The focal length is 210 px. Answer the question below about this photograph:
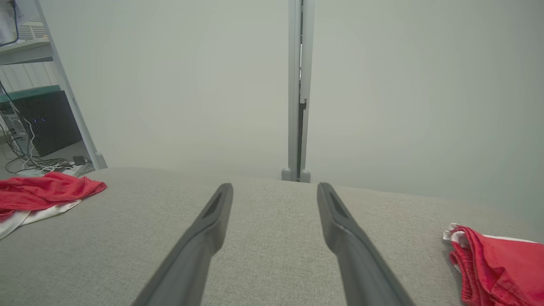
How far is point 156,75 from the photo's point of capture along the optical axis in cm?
78.7

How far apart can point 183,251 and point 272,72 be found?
2.314 feet

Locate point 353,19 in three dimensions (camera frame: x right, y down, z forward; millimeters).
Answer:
(225, -409, 561)

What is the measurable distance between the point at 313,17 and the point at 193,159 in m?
0.69

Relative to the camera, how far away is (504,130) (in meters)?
0.57

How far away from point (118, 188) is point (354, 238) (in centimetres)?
56.0

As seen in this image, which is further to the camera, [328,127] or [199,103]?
[199,103]

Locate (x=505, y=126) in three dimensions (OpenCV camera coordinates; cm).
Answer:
(67.2, -12.6, 56.7)

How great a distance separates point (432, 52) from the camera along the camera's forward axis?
54.4 cm

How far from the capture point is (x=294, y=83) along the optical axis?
0.68m

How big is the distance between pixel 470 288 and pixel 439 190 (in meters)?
0.60

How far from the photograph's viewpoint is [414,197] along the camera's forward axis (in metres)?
0.45

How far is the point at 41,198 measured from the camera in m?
0.40

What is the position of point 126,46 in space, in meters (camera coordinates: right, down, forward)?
(-0.538, -0.460, 0.763)

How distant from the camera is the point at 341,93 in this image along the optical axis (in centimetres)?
65.5

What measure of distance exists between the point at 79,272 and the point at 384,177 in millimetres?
819

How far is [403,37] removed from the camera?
548mm

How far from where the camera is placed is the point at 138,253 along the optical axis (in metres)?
0.30

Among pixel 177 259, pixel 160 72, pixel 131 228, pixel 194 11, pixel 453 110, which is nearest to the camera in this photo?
pixel 177 259

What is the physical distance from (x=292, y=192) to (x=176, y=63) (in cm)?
65.1

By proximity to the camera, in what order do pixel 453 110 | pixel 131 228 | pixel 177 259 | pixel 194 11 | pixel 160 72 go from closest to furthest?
pixel 177 259, pixel 131 228, pixel 453 110, pixel 194 11, pixel 160 72

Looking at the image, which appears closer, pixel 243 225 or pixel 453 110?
pixel 243 225
